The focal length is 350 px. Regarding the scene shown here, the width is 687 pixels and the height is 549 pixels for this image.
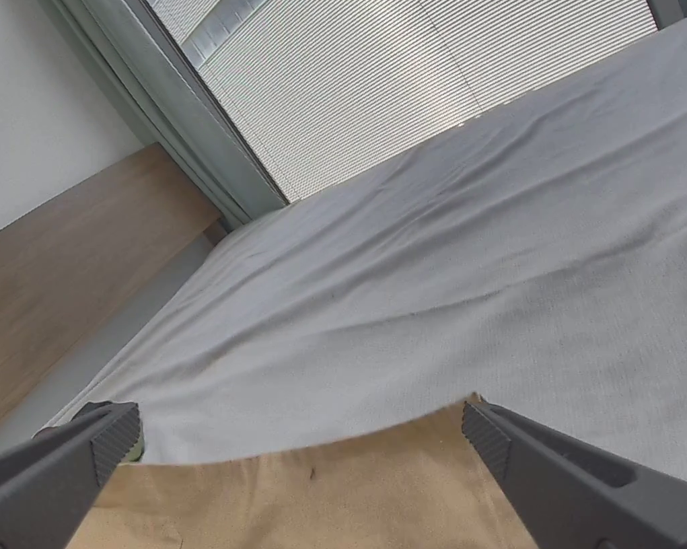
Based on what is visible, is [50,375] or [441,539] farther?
[50,375]

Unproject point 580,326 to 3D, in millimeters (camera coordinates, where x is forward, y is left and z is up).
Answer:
(232, -172, -41)

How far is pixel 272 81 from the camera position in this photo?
1.036m

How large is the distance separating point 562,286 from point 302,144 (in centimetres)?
104.2

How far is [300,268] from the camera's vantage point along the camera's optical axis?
630mm

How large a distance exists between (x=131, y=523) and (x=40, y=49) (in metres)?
1.554

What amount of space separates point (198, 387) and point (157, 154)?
1039mm

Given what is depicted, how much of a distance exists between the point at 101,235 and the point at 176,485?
0.935m

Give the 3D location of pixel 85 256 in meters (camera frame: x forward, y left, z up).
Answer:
(0.866, 0.760, 0.036)

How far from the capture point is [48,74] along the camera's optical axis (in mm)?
879

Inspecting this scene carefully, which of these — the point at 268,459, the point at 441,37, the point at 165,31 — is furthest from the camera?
the point at 165,31

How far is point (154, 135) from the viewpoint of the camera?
3.692ft

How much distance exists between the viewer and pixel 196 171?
3.820 ft

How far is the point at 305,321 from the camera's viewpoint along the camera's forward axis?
461 millimetres

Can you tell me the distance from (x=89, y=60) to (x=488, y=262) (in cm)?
151.4

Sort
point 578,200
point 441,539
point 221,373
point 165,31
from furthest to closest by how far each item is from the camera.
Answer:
1. point 165,31
2. point 221,373
3. point 578,200
4. point 441,539

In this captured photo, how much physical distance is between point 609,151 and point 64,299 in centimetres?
120.3

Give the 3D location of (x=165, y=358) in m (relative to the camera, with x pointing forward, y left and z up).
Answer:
(0.614, 0.335, -0.169)

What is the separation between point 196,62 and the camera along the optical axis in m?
1.063

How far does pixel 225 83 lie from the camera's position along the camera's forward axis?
1.084 metres

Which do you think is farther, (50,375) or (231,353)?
(50,375)

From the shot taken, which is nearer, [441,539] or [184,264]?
[441,539]

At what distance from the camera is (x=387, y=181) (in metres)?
0.781
